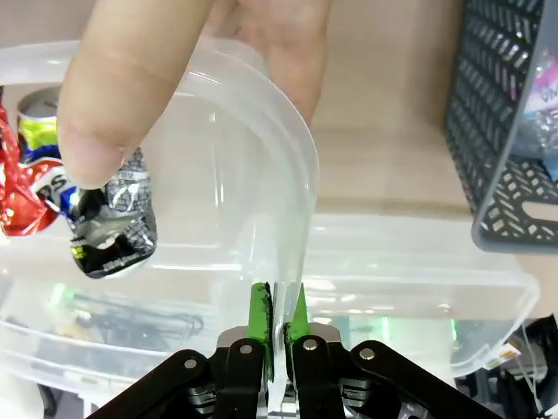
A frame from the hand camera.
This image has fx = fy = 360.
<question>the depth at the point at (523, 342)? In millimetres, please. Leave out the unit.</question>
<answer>1428</answer>
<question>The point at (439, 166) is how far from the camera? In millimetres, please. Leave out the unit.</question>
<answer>321</answer>
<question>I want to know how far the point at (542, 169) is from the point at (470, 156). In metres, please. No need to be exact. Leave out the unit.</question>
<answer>0.14</answer>
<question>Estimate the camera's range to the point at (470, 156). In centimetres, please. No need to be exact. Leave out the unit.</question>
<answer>23</answer>
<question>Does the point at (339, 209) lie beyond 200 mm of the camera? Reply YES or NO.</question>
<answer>YES.</answer>
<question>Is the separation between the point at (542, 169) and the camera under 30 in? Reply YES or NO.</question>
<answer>YES.</answer>
